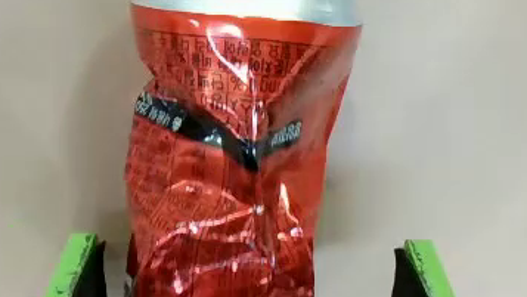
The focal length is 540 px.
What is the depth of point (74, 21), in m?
0.139
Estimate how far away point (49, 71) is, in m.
0.142
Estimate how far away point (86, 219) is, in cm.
15.5
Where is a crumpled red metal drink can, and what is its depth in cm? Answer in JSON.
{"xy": [242, 124], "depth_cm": 10.3}
